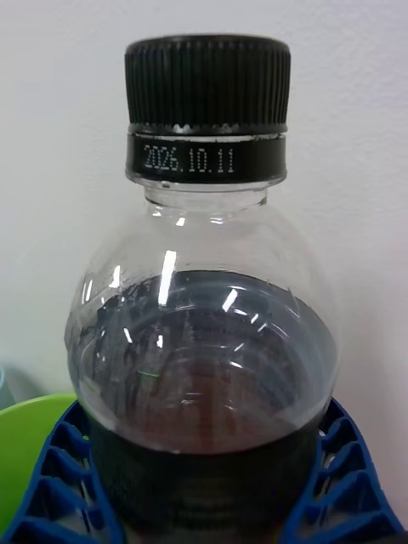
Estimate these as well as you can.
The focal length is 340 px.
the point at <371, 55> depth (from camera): 15.1 cm
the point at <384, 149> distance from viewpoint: 16.3 cm
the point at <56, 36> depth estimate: 20.3 cm
